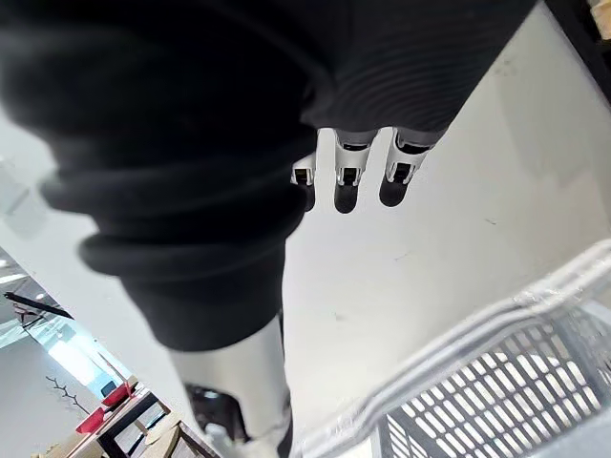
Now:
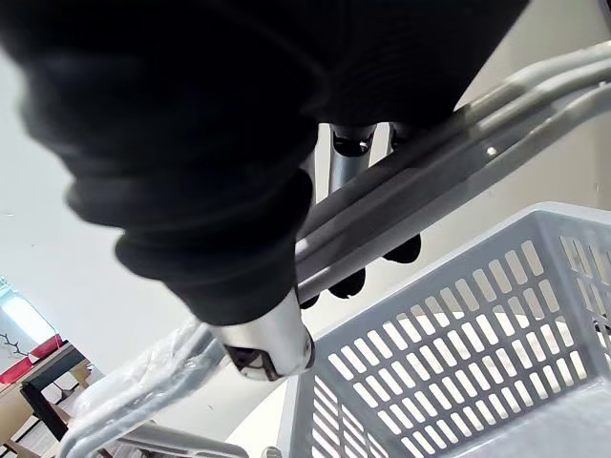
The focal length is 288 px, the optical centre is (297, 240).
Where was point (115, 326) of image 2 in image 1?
hidden
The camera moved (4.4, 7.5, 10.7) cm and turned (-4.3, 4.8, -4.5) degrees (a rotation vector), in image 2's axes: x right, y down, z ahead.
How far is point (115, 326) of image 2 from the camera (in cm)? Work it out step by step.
In image 1: hidden, so can't triangulate
Depth ~ 62.8 cm
